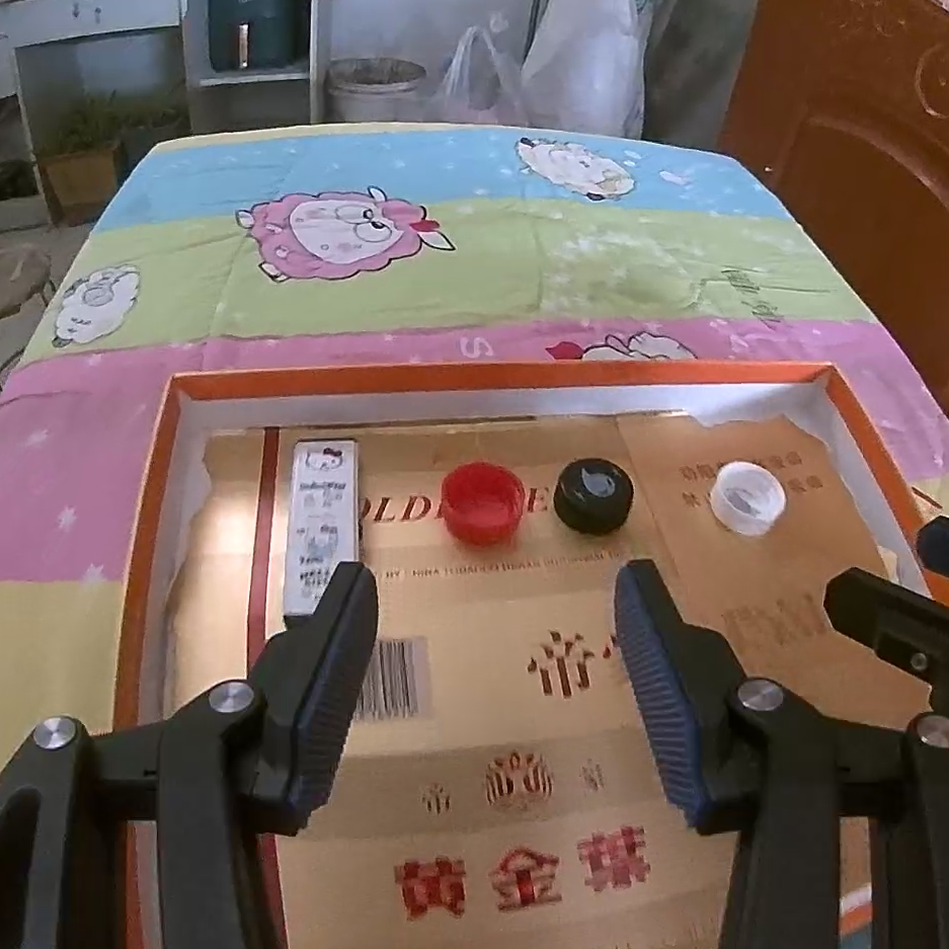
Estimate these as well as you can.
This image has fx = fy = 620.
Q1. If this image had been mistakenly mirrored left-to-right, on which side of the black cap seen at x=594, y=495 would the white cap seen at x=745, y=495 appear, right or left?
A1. left

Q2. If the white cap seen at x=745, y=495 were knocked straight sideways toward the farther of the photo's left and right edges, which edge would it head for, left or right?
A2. left

